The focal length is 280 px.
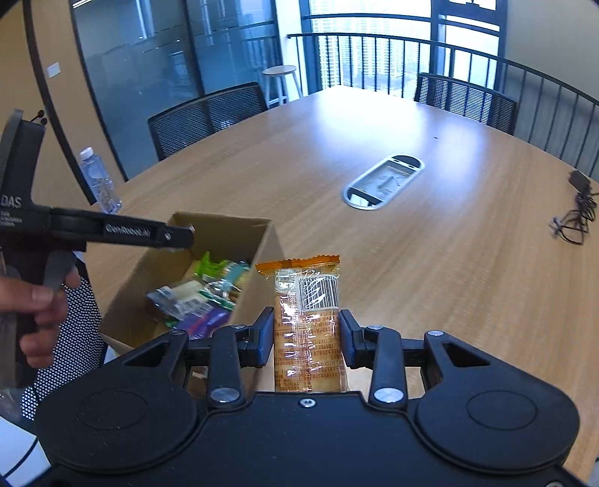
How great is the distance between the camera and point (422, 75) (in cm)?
96.1

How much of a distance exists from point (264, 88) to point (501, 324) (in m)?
2.572

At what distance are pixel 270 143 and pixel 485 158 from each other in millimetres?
601

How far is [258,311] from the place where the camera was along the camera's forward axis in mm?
300

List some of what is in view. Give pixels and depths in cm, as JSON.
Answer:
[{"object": "upright biscuit packet", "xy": [307, 300], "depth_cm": 13.3}, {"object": "box", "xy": [225, 229], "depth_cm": 36.8}]

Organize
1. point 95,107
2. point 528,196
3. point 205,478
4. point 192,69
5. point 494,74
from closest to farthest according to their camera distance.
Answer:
1. point 205,478
2. point 528,196
3. point 494,74
4. point 95,107
5. point 192,69

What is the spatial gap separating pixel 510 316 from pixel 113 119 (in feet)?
7.387

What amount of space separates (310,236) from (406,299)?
7.41 inches

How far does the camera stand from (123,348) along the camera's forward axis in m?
0.233

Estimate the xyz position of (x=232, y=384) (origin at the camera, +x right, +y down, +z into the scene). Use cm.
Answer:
(-1.8, 3.4, 6.2)

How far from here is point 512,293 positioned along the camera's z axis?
34.5 centimetres

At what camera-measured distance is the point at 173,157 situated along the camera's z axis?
2.482 feet

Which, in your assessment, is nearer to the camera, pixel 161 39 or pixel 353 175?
pixel 353 175

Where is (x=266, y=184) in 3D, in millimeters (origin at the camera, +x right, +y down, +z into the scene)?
(-87, -137, 588)

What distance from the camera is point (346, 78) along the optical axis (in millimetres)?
1978

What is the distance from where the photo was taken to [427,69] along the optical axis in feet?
4.966

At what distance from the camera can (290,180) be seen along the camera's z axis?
1.937 ft

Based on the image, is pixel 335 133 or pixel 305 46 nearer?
pixel 335 133
